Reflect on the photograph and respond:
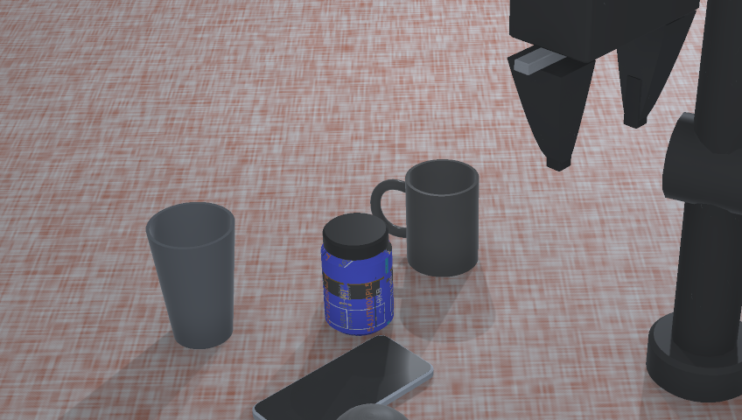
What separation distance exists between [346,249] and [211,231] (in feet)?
0.413

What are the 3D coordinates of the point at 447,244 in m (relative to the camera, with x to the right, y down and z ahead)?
(0.070, 0.031, 1.236)

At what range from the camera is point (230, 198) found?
4.557ft

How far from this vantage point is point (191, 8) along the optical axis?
181.6cm

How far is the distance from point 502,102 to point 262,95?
0.279 meters

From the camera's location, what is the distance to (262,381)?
1.133 m

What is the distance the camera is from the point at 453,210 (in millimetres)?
1218

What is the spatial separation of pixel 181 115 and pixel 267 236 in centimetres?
28.5

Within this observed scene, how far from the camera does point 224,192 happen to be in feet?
4.593

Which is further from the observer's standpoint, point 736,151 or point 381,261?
point 381,261

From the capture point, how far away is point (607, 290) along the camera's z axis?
122.7cm

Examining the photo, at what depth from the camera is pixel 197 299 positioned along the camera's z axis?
113.9 centimetres

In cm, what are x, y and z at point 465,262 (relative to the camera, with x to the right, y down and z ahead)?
(8.7, 4.8, 125.3)

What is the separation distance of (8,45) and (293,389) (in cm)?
82.0

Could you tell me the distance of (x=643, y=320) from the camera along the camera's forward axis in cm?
118.7

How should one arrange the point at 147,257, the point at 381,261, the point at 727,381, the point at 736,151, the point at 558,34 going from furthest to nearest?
the point at 147,257
the point at 381,261
the point at 727,381
the point at 736,151
the point at 558,34

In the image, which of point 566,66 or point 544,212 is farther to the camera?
point 544,212
